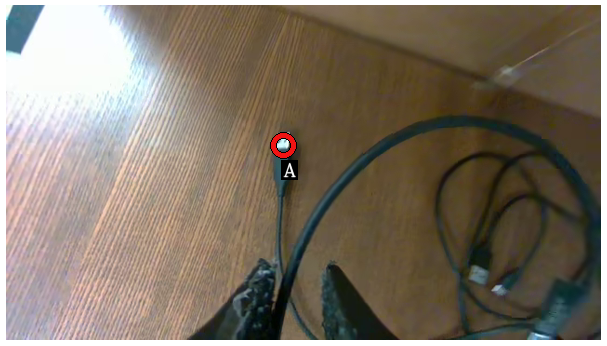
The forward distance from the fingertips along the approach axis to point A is 15.2 centimeters.
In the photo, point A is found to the left of the gripper.
